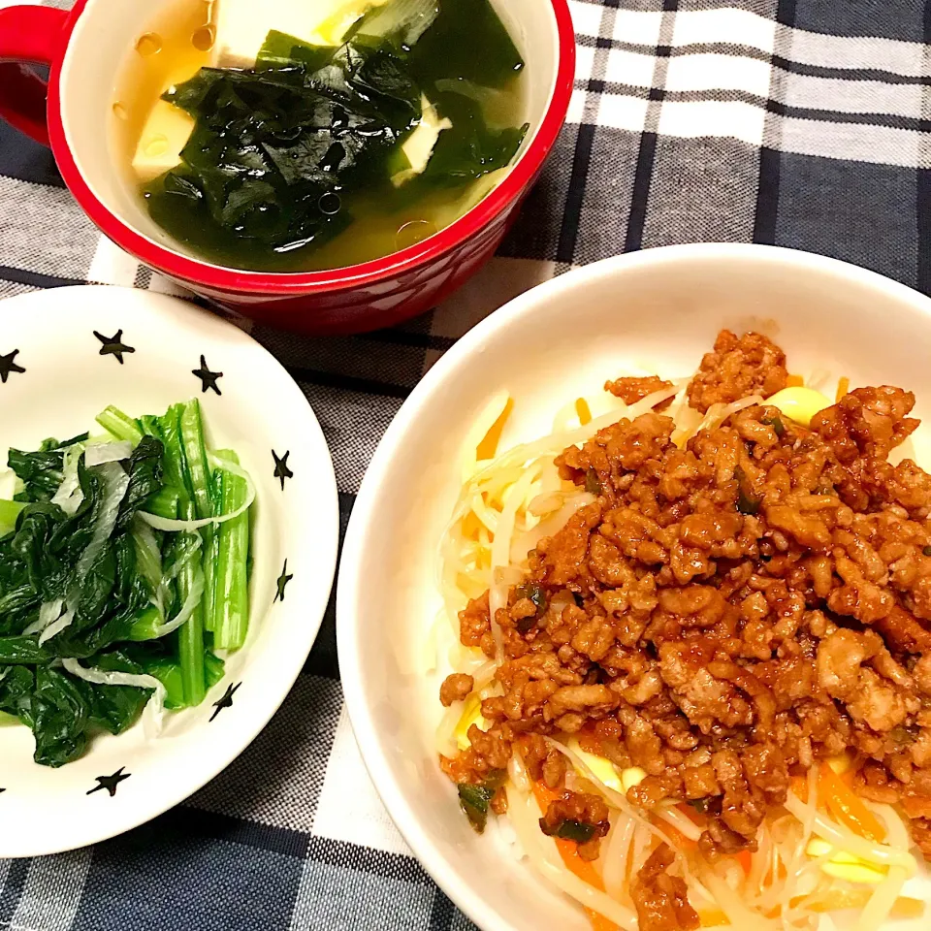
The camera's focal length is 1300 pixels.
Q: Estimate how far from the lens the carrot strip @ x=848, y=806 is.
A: Roughly 29.8 cm
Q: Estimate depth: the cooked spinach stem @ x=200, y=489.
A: Roughly 34.3 cm
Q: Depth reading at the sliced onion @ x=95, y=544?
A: Roughly 32.8 cm
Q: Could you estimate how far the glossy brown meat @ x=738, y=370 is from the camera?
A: Roughly 32.7 cm
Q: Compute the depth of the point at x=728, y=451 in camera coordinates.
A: Roughly 30.5 cm
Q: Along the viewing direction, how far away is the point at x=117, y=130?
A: Roughly 34.7 cm
